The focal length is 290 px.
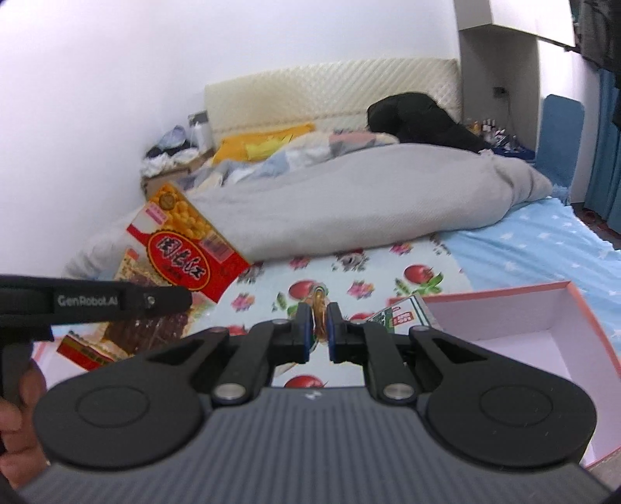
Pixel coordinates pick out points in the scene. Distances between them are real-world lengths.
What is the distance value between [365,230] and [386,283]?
0.509 feet

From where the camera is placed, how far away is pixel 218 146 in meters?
1.969

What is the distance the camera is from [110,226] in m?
0.836

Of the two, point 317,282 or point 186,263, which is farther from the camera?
point 317,282

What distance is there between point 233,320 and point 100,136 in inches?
61.13

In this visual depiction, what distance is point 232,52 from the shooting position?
170.3cm

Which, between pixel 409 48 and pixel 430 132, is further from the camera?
pixel 409 48

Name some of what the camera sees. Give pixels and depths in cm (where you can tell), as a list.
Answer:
- small amber snack (319,310)
- pink box (543,322): 38.5 cm

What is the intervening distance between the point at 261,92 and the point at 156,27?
1.137 meters

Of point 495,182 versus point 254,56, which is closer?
point 495,182

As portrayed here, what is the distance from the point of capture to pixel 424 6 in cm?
142.0

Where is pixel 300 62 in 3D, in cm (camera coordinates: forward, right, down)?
(173.3, -10.0, -123.5)

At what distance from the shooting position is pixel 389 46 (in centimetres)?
162.5

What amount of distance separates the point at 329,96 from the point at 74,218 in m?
1.734

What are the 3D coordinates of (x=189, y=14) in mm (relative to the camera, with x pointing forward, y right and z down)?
(1524, -951, -1707)

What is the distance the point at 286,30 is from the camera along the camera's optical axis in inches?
63.51

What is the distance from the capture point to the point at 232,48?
1688 millimetres

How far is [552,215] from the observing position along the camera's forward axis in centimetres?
71.9
